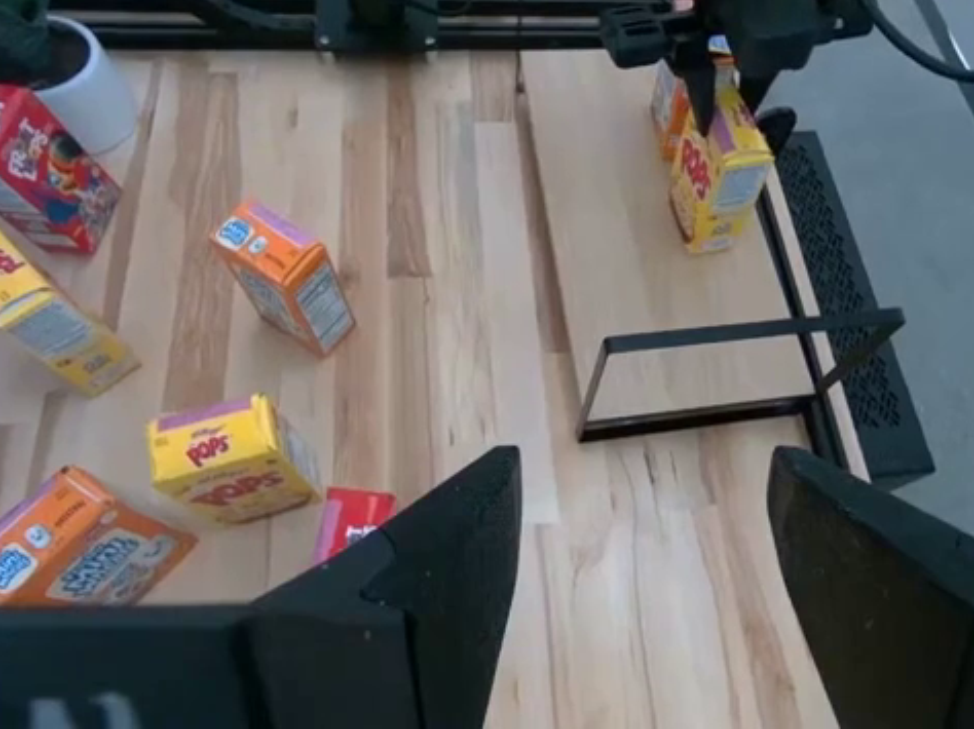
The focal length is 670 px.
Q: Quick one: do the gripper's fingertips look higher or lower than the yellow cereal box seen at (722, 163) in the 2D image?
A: Lower.
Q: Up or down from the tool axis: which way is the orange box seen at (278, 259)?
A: down
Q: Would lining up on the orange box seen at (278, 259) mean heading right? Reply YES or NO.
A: NO.
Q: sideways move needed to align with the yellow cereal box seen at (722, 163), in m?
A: right: 0.092
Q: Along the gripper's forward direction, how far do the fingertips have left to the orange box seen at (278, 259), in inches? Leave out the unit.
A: 14.2
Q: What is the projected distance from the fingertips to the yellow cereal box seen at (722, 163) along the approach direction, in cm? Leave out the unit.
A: 43.1
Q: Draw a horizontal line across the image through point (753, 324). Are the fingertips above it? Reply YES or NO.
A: NO.
